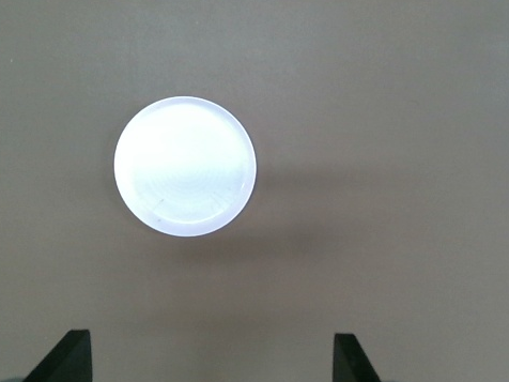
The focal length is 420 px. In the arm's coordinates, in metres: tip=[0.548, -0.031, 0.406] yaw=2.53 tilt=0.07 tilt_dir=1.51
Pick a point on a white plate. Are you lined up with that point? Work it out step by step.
White plate: pixel (184, 153)
Spot straight below the gripper: (221, 184)
Error right in the image ≈ -0.048 m
Error up in the image ≈ 0.042 m
Image right, in the arm's axes = (cos(yaw), sin(yaw)) = (cos(2.53), sin(2.53)) = (-0.819, 0.574)
Image up, in the arm's axes = (-sin(yaw), cos(yaw)) = (-0.574, -0.819)
Move = error right · image right + error up · image up = -0.048 · (-0.819, 0.574) + 0.042 · (-0.574, -0.819) = (0.015, -0.062) m
New position = tip + move = (0.548, -0.031) + (0.015, -0.062) = (0.563, -0.093) m
Length of the move = √(0.015² + (-0.062)²) = 0.064 m
Lined up (within 0.02 m)? 0.064 ≥ 0.02, so no
